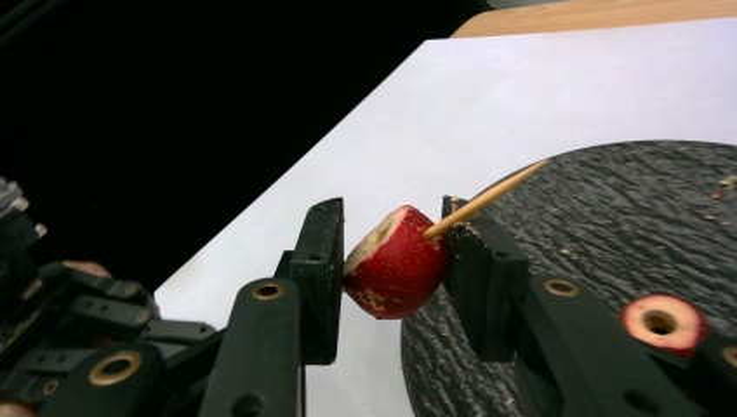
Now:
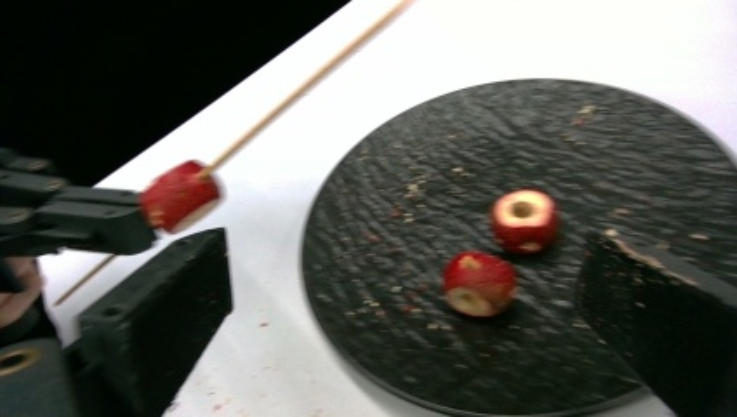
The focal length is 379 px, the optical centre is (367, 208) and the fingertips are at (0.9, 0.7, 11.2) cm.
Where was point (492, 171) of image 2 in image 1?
[608, 254]
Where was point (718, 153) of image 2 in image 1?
out of view
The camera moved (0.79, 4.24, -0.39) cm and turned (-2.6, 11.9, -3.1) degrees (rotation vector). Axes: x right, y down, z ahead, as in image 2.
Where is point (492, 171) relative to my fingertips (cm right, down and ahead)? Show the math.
Match in image 1: (608, 254)
Lens distortion: small
With the camera's turn undone = (608, 254) rotated by (2.6, -11.9, 3.1) degrees = (506, 243)
Shift in y = 243 - 171 = 72 px
Pixels from centre = 243 - 208 = 35 px
Depth = (focal length * move down - pixels from centre * move ahead) / shift = (379 * 4.24 - 35 * (-0.39)) / 72 = (1606.96 - (-13.65)) / 72 = 1620.61 / 72 = 22.5 cm
Right of the camera = (x - centre x) * depth / focal length = (492 - 367) * 22.5 / 379 = 7.4 cm
Down from the camera = (y - centre y) * depth / focal length = (171 - 208) * 22.5 / 379 = -2.2 cm
Offset = (right, down, depth) - fingertips = (7.4, -2.2, 22.5) - (0.9, 0.7, 11.2) = (6.5, -2.9, 11.3) cm
Would closing now pinch that exact spot? no
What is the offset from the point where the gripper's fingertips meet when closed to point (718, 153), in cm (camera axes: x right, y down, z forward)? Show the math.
Match in image 1: out of view, so can't triangulate
Depth ~ 16.5 cm
Right of the camera = (x - centre x) * depth / focal length = (718 - 367) * 16.5 / 379 = 15.3 cm
Down from the camera = (y - centre y) * depth / focal length = (153 - 208) * 16.5 / 379 = -2.4 cm
Offset = (right, down, depth) - fingertips = (15.3, -2.4, 16.5) - (0.9, 0.7, 11.2) = (14.4, -3.1, 5.3) cm
Would closing now pinch that exact spot? no
